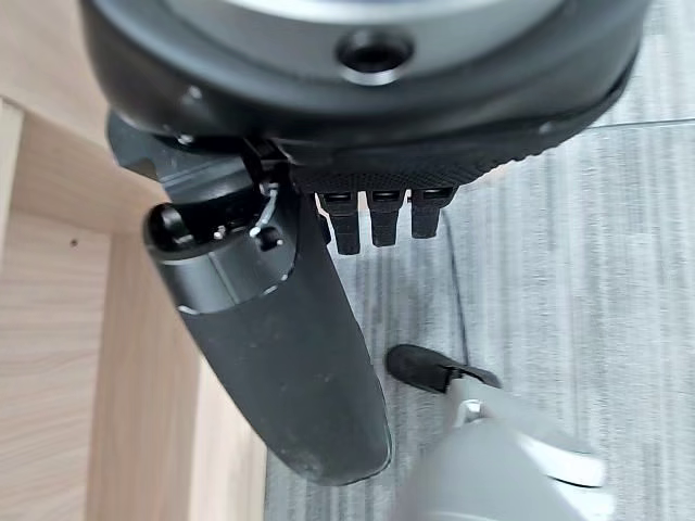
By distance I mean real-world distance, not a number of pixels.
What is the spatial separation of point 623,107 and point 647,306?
32.4cm

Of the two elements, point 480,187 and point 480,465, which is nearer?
point 480,465

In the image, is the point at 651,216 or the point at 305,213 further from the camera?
the point at 651,216

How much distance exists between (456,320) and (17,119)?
565 mm

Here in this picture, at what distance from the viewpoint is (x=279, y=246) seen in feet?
0.207

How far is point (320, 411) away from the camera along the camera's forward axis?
7.9 cm

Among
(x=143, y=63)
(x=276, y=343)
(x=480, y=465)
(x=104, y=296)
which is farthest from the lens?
(x=104, y=296)

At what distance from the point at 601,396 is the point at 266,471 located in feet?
1.865

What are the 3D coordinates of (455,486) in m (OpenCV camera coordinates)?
(0.059, 0.115, 0.176)

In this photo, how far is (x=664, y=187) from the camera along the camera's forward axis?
0.518 meters

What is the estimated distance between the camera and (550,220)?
548mm

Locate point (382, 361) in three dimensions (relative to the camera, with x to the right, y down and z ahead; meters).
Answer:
(0.065, 0.159, 0.578)

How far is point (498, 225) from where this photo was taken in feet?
1.846

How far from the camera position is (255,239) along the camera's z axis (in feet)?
0.200

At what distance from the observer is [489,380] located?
0.495 metres

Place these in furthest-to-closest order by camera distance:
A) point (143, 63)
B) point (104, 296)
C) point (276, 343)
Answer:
point (104, 296), point (276, 343), point (143, 63)

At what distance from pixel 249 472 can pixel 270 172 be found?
0.619 metres

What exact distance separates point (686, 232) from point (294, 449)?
2.284 ft

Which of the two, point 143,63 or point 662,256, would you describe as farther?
point 662,256

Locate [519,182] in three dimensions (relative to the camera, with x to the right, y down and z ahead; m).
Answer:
(0.298, -0.152, 0.564)

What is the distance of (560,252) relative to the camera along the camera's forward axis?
540mm

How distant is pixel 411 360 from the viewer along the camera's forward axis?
1.767 ft

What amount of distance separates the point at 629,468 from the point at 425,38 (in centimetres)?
69.4
